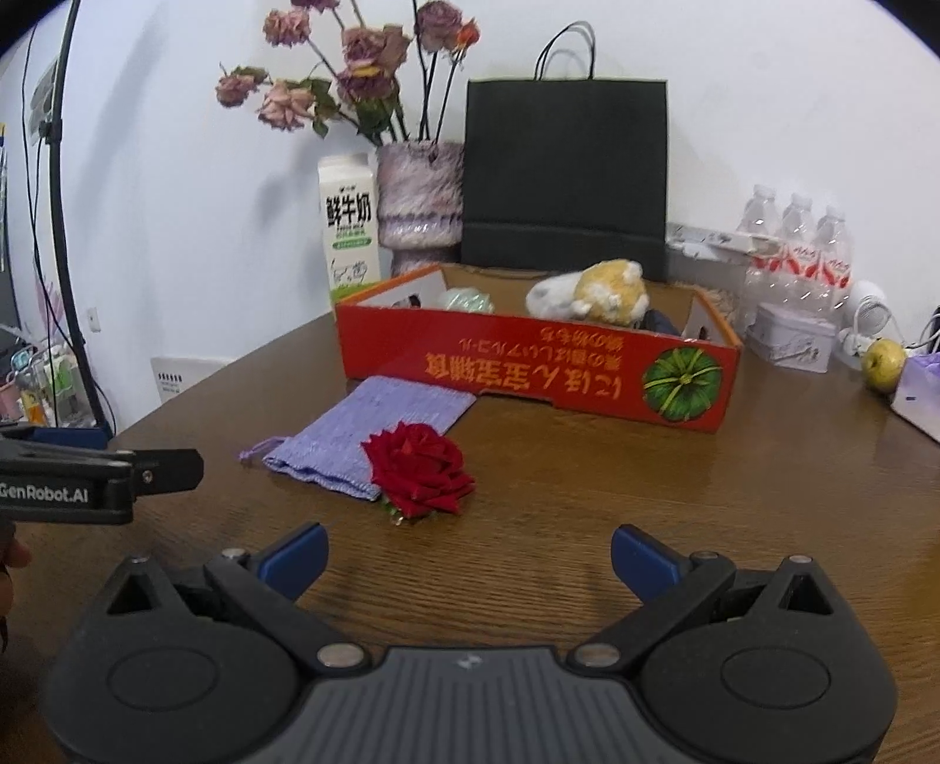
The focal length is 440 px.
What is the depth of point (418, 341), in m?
0.346
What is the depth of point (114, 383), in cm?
114.3
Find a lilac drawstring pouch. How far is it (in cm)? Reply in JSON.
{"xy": [328, 455], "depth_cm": 26.7}
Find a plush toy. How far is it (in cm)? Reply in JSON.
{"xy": [608, 292], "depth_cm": 33.1}
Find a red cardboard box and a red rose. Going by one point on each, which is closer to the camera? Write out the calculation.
Red cardboard box: at (573, 364), depth ≈ 31.1 cm
Red rose: at (416, 465), depth ≈ 22.1 cm
Comparison: 22.1 < 31.1
Closer: red rose
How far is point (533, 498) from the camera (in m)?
0.242
